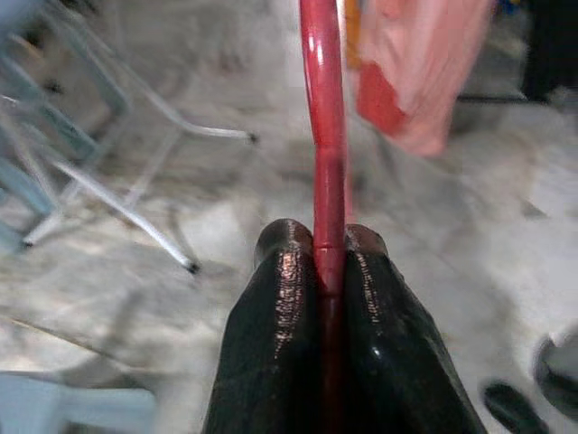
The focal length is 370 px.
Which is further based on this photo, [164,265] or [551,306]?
[164,265]

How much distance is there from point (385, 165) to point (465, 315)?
46.9 centimetres

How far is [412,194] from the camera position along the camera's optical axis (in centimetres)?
100.7

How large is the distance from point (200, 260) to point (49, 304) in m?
0.431

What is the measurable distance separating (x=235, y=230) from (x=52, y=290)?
53.5 cm

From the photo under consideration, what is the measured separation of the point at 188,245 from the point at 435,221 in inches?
26.69

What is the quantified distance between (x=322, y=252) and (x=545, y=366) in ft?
1.489

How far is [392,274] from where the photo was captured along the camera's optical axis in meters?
0.068

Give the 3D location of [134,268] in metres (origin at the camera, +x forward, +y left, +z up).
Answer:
(1.006, 0.436, -0.143)

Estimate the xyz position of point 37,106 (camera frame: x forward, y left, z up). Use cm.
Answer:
(83.9, 59.1, 26.0)

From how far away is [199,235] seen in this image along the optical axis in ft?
3.398

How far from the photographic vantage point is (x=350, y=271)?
7.0 cm

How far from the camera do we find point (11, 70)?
38.94 inches

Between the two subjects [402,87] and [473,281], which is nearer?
[402,87]

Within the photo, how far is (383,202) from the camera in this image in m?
1.006

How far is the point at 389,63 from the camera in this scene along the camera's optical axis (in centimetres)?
72.2

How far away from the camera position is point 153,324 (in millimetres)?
910

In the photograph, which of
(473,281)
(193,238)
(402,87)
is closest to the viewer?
(402,87)

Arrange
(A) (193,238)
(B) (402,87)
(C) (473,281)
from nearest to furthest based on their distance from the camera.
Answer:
(B) (402,87), (C) (473,281), (A) (193,238)

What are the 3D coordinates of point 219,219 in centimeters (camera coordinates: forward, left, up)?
(105.7, 20.9, -0.5)

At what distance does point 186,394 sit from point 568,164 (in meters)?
1.155

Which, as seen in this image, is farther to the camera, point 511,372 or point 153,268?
point 153,268

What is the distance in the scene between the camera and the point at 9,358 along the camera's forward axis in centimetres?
91.6
